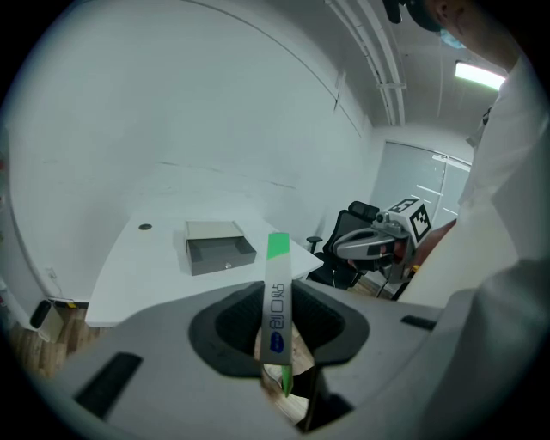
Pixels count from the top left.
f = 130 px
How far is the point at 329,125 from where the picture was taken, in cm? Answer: Estimated at 104.8 cm.
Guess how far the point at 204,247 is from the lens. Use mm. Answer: Maybe 468 mm.
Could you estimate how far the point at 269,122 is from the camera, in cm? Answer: Close to 73.4 cm.
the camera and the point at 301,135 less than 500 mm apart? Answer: No.
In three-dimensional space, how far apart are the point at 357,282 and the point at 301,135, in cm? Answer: They're about 208.8 cm apart.
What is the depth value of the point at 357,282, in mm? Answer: 1677 mm from the camera.
